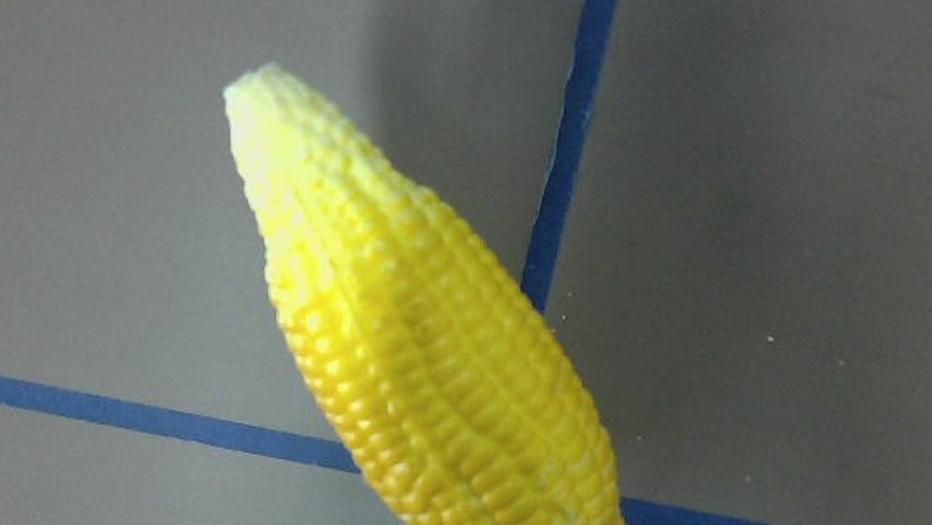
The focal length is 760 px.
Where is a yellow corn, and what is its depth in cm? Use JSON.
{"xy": [461, 410], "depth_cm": 14.7}
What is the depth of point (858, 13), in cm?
26.5
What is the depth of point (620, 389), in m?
0.28
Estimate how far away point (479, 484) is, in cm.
14.7
